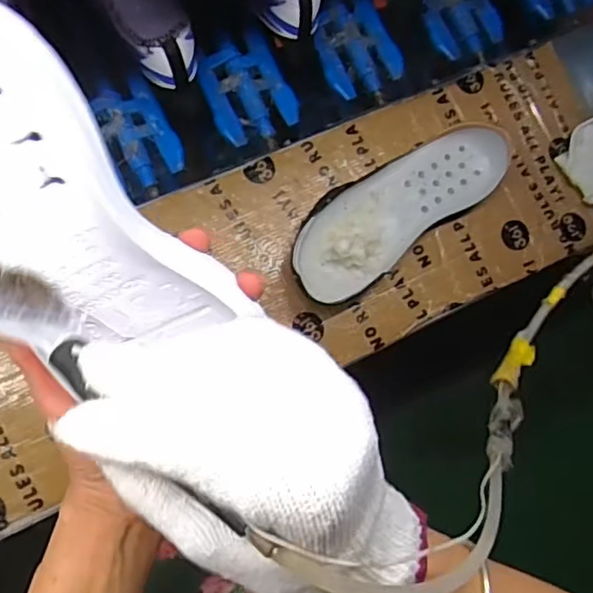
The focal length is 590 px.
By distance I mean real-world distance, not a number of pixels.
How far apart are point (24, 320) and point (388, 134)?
479 millimetres

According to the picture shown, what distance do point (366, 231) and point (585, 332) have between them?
499mm

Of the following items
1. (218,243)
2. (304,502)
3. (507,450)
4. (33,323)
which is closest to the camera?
(304,502)

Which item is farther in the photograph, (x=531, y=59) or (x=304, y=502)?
(x=531, y=59)

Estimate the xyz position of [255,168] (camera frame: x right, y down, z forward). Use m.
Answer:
(-0.041, -0.131, 0.607)

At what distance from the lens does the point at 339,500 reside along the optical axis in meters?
0.185

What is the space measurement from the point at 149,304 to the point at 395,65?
50.7 centimetres

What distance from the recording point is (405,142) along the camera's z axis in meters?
0.631

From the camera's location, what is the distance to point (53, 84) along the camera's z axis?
0.220 m

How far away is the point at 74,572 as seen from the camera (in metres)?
0.297

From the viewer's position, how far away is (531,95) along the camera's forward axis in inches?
25.54

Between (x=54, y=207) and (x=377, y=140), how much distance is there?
44.7 cm

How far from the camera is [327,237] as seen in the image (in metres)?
0.597

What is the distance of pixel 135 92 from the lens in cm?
63.1

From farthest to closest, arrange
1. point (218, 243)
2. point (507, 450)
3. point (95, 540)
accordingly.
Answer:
1. point (218, 243)
2. point (507, 450)
3. point (95, 540)

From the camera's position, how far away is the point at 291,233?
1.992 feet

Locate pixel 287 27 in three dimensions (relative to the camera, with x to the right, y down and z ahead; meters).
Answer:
(-0.009, -0.268, 0.592)

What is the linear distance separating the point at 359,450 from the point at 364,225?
0.424m

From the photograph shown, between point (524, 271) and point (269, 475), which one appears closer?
point (269, 475)

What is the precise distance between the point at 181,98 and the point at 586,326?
2.216 ft

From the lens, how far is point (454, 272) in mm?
632

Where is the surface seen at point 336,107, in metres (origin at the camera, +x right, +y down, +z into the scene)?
(0.056, -0.267, 0.842)

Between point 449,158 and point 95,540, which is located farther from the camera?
point 449,158
